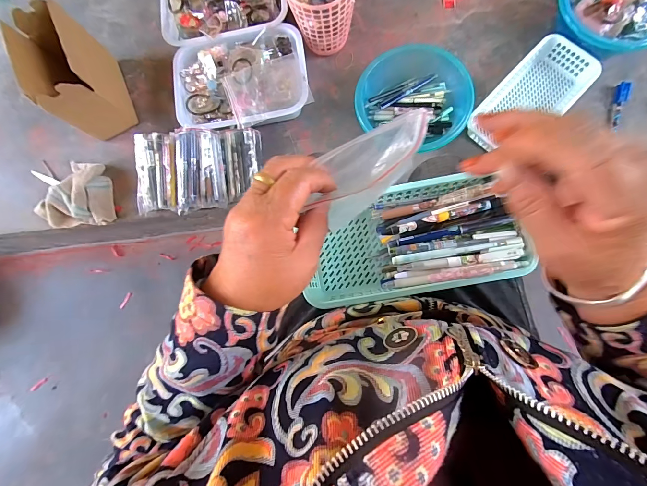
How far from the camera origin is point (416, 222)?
0.361m

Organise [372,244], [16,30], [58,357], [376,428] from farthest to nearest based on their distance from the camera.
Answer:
1. [58,357]
2. [16,30]
3. [372,244]
4. [376,428]

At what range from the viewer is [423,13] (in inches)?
28.87

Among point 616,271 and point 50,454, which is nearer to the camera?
point 616,271

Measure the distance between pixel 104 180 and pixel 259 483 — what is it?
78.7cm

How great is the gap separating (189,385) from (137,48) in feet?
2.995

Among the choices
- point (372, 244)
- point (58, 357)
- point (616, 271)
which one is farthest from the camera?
point (58, 357)

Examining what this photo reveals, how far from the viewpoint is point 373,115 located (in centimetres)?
67.0

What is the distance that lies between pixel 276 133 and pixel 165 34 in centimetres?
33.2

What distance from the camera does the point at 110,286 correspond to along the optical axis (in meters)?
0.905

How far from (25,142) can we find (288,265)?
99.1 cm

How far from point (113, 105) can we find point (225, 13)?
317mm

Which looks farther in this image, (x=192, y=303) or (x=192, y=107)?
(x=192, y=107)

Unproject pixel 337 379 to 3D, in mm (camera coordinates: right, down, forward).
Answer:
(9, 88, 202)

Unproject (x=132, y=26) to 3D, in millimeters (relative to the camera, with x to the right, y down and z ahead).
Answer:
(-493, -557, 804)

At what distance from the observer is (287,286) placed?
0.209 metres

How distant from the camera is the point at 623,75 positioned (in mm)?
660

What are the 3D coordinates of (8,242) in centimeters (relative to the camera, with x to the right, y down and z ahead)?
(-81.5, -0.1, 80.7)

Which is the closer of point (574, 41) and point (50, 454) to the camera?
point (574, 41)

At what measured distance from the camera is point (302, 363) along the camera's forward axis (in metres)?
0.229

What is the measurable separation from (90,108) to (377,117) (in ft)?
1.955

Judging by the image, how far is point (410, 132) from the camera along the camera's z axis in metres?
0.220

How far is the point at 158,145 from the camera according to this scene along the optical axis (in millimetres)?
643
